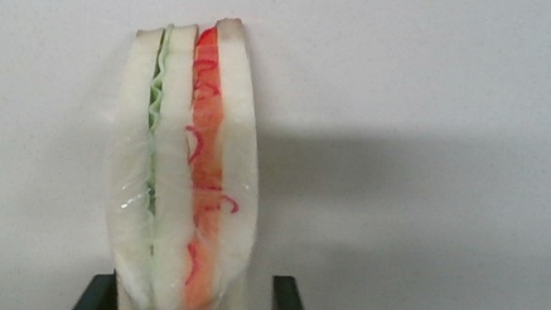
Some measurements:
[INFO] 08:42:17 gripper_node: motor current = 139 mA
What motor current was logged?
The logged motor current was 139 mA.
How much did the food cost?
Can't tell from the photo
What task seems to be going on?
The gripper seems to be picking up or placing an item on a pale surface.
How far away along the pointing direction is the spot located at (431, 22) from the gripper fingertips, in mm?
around 66 mm
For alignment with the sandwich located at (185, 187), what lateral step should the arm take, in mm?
3 mm left
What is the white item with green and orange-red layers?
A wrapped sandwich
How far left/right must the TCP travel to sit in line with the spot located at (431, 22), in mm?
99 mm right
